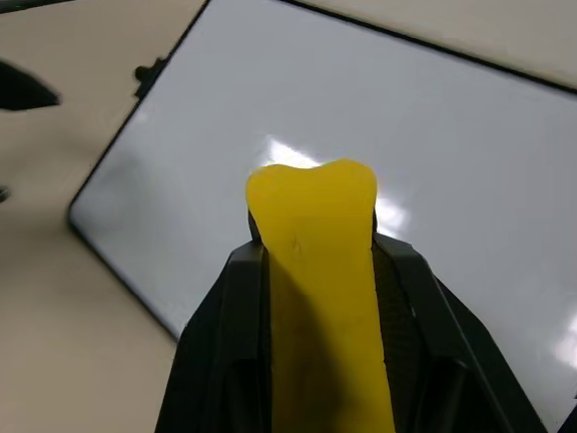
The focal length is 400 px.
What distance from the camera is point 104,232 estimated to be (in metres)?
0.253

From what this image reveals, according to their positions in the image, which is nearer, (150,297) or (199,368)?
(199,368)

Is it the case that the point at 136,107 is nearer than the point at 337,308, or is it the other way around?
the point at 337,308

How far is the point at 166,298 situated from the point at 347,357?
16.1cm

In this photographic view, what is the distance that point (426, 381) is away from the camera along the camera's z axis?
6.5 centimetres

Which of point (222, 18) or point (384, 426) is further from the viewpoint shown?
point (222, 18)

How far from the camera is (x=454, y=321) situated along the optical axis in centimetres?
6.7

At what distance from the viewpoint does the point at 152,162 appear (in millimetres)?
252

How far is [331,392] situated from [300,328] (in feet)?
0.047

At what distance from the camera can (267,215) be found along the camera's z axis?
96 millimetres

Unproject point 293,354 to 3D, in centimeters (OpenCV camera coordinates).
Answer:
(0.1, 3.0, 8.5)

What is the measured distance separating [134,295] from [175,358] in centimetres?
18.2

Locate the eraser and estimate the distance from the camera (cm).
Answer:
[324,276], 9.0 cm

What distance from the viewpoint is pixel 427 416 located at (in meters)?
0.067

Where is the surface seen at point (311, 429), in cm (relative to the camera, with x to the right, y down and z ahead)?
(0.5, 4.4, 8.1)

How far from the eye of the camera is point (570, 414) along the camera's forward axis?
0.141 m

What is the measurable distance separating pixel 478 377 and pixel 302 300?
1.50 inches

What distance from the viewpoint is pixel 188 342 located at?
0.066 metres
